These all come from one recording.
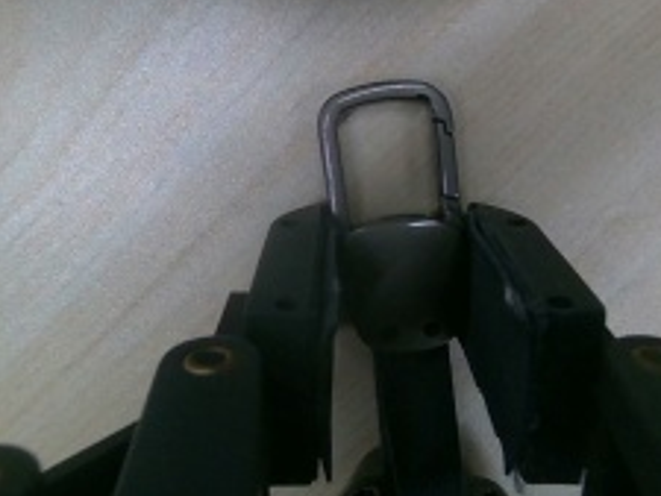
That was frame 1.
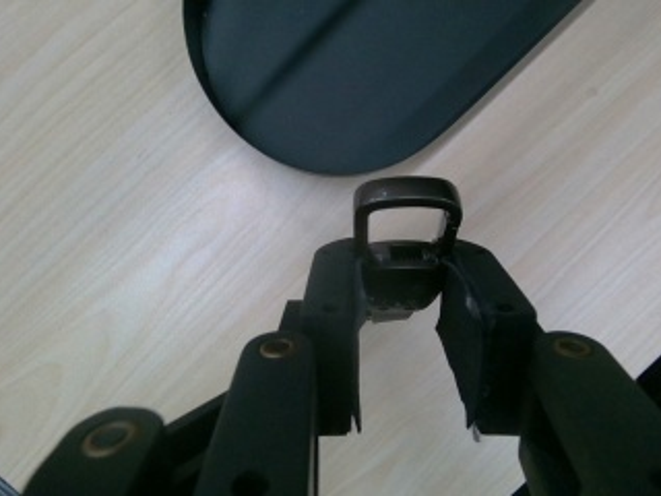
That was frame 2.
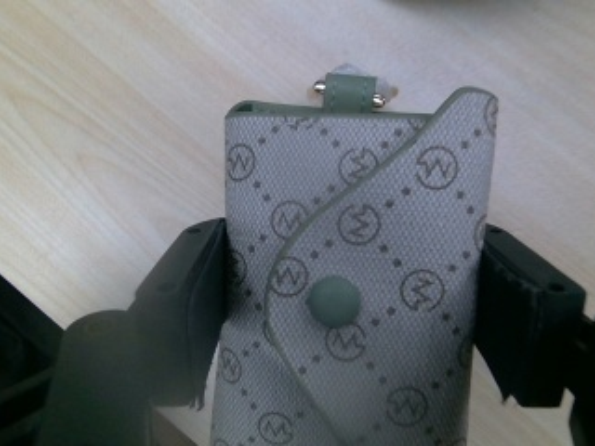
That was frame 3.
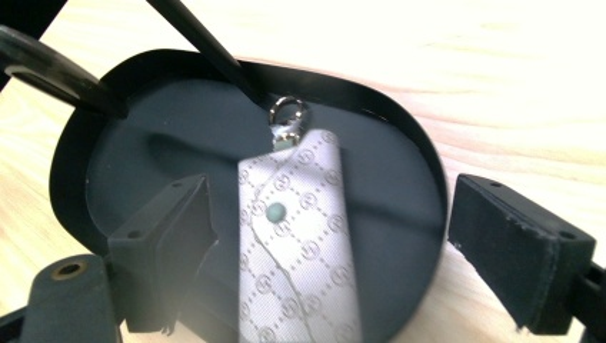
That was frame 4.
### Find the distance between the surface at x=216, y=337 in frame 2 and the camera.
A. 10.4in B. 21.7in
A

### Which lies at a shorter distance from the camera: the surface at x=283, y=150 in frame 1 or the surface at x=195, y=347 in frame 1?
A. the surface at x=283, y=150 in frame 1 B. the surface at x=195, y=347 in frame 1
B

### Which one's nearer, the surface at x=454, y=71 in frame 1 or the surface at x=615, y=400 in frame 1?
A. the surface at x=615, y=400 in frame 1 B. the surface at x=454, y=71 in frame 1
A

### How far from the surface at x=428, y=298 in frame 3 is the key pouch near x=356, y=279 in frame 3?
0.6in

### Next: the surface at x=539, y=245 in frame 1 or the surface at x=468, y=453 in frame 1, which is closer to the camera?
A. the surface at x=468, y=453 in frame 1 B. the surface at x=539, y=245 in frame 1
B

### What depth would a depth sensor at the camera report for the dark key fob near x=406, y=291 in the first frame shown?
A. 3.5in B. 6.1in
A

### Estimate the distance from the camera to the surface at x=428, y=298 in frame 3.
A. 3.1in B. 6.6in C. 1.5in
A

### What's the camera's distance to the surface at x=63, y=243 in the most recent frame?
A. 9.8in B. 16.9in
A

